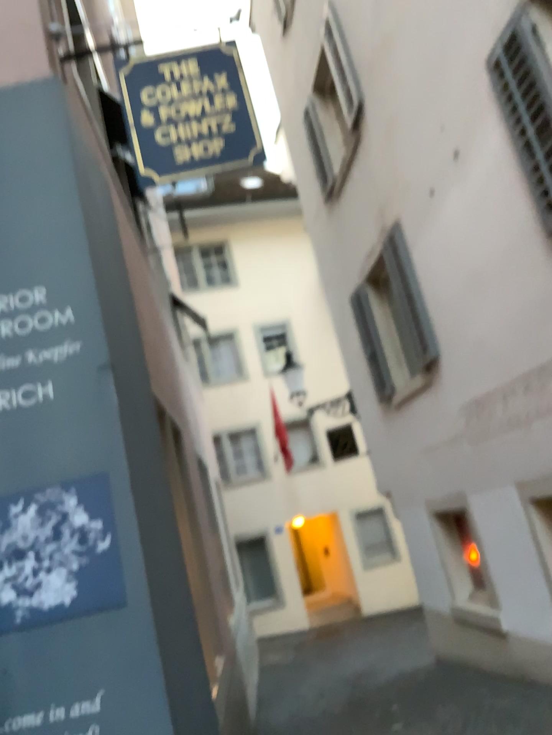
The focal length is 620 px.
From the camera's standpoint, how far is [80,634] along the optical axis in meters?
2.30

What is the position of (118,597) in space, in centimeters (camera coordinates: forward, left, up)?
(234, 59, -89)

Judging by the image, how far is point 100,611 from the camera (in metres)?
2.32

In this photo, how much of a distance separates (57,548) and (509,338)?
148 inches

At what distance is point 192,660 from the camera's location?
285 centimetres

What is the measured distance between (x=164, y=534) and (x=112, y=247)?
1.53m

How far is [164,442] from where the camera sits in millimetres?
4617

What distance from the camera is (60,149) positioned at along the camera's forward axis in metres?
2.90

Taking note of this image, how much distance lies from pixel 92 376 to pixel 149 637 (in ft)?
3.41

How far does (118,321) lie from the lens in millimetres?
2945

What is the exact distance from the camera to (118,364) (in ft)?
8.85

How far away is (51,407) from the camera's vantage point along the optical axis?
8.39 feet

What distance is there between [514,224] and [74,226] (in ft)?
10.4

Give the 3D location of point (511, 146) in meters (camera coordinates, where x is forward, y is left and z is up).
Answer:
(4.30, -1.64, 1.48)

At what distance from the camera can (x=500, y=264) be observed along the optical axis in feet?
15.7

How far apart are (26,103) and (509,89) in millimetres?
3052

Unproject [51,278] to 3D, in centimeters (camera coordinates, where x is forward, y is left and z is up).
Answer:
(273, 98, 36)
